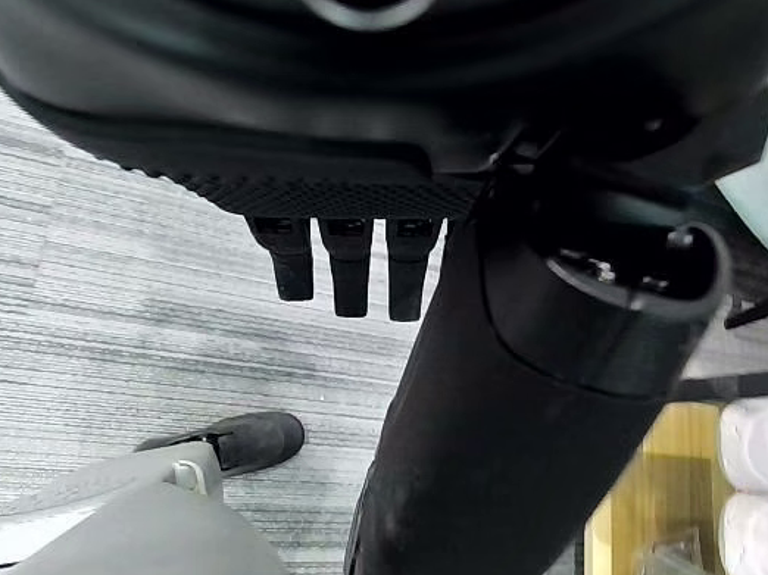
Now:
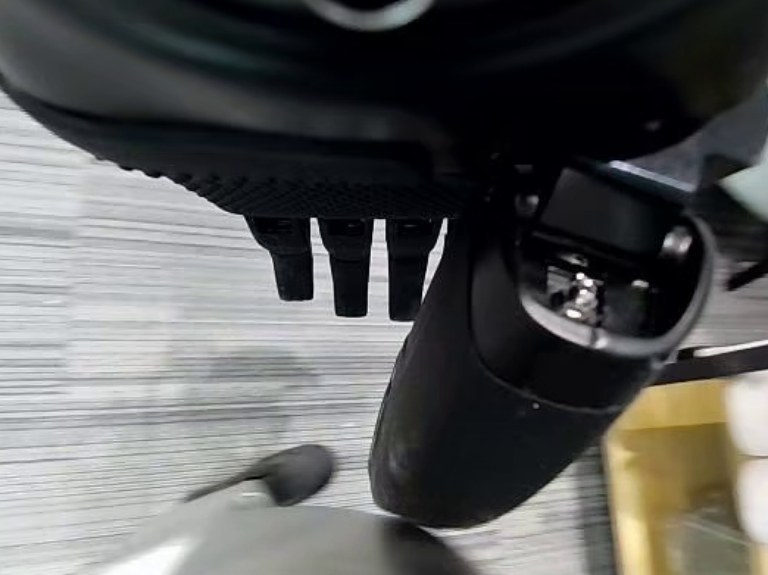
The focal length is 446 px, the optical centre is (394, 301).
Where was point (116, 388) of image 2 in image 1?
[83, 319]
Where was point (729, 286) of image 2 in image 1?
[727, 324]
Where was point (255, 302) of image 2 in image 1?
[243, 255]
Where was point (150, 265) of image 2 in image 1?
[140, 198]
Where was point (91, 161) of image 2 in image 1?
hidden
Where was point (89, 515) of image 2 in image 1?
[31, 445]
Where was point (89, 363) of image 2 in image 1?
[58, 288]
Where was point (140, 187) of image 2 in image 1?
hidden
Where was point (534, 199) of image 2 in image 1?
on the gripper
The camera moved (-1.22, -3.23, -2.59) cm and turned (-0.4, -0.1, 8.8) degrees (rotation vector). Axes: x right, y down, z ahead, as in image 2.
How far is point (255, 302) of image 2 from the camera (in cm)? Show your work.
Match in image 1: (243, 255)
Lens distortion: small
Corrected for the turn = (243, 255) rotated by (0.4, 0.1, -8.8) degrees = (238, 275)
Disparity in y = 275 − 302 = -27 px
Pixels from centre = 275 − 301 = -26 px
Depth = (focal length × move down − pixels from centre × move ahead) / disparity = (446 × (-3.23) − (-26) × (-2.59)) / (-27) = (-1440.58 − 67.34) / (-27) = -1507.92 / (-27) = 55.8 cm
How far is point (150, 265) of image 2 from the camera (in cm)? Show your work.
Match in image 1: (140, 198)
Lens distortion: small
Corrected for the turn = (140, 198) rotated by (0.4, 0.1, -8.8) degrees = (128, 235)
Disparity in y = 235 − 265 = -30 px
Pixels from centre = 235 − 301 = -66 px
Depth = (focal length × move down − pixels from centre × move ahead) / disparity = (446 × (-3.23) − (-66) × (-2.59)) / (-30) = (-1440.58 − 170.94) / (-30) = -1611.52 / (-30) = 53.7 cm
